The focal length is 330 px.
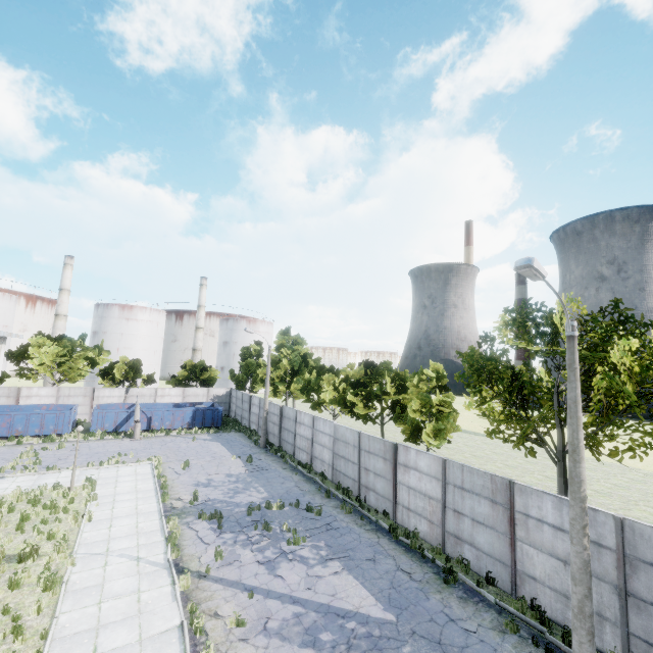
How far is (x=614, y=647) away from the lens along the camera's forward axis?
338 inches

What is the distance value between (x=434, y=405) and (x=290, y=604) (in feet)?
45.4

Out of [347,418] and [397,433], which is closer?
[397,433]

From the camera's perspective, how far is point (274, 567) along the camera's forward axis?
469 inches

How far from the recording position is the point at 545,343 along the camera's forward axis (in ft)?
44.9

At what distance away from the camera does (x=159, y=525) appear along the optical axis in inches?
569

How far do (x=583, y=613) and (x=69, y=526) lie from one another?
1843cm

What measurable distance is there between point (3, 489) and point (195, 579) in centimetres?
1431

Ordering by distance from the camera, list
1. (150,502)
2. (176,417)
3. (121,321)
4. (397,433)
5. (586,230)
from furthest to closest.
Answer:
(586,230)
(121,321)
(397,433)
(176,417)
(150,502)

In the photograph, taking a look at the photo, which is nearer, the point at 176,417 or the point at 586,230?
the point at 176,417

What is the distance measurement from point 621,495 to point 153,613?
26.9 metres

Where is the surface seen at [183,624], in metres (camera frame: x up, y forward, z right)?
(-8.30, 9.08, -3.99)

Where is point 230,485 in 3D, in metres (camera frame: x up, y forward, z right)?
(-9.51, 19.58, -5.78)

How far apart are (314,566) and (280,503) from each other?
4.85 metres

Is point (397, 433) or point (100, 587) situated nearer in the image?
point (100, 587)

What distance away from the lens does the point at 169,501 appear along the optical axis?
55.6ft

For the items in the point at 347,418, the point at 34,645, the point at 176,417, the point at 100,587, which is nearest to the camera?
the point at 34,645

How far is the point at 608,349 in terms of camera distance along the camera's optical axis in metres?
13.1

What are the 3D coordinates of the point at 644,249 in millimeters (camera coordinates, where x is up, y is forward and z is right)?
(16235, 68812, 66985)

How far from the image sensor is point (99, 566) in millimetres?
11484

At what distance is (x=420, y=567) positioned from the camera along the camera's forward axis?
12336 mm

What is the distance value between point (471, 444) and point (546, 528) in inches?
1009

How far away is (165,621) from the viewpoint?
30.0 feet
